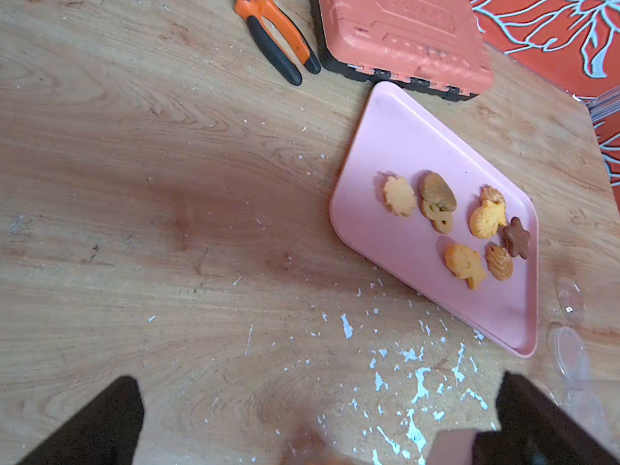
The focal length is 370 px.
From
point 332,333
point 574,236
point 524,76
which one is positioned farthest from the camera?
point 524,76

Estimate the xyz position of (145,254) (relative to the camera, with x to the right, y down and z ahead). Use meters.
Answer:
(-0.122, 0.013, 0.278)

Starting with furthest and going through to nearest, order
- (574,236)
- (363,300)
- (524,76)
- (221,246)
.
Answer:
1. (524,76)
2. (574,236)
3. (363,300)
4. (221,246)

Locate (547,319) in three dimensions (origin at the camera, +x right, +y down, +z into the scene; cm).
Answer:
(31.0, 10.3, 48.8)

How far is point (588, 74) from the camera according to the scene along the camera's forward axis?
0.713 m

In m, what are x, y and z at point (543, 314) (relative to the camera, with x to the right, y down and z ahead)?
(0.304, 0.097, 0.486)

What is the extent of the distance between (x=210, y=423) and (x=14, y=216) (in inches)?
7.32

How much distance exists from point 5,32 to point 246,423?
327 millimetres

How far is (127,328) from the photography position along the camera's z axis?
263 mm

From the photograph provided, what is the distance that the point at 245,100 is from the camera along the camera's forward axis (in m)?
0.350

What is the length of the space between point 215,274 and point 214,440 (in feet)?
0.352

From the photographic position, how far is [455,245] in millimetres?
418

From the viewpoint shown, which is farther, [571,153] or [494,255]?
[571,153]

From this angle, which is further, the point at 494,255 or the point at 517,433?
the point at 494,255

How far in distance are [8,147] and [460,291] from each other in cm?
43.1

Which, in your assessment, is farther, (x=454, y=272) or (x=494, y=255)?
(x=494, y=255)

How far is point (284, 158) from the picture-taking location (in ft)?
1.170

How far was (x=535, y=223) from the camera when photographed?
510 mm

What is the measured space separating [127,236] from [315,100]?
0.233 meters

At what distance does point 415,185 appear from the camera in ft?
1.415

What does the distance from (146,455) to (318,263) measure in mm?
181

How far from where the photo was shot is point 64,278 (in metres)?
0.251

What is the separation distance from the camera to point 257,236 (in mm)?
324
